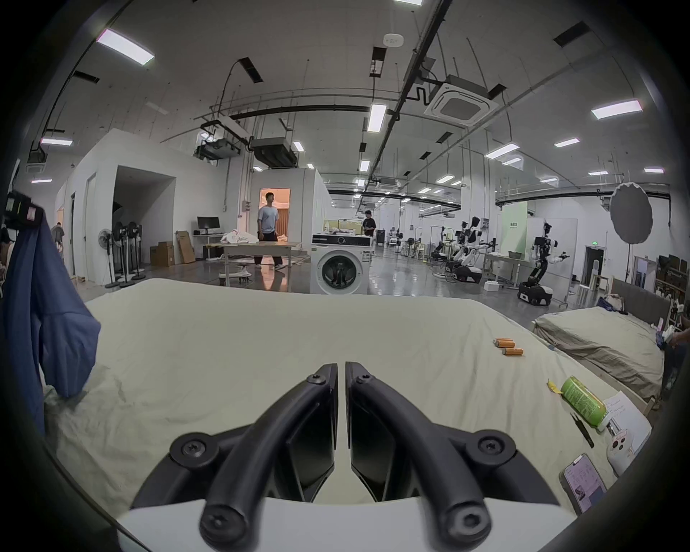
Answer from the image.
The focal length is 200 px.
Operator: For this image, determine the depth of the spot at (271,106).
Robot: 475.3 centimetres or so.
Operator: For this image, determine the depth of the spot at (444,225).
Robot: 741.7 centimetres or so.
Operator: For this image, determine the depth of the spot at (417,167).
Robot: 790.8 centimetres or so.
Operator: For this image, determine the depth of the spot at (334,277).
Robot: 221.0 centimetres or so.
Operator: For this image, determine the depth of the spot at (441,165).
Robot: 718.0 centimetres or so.
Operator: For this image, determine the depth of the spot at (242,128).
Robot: 374.3 centimetres or so.
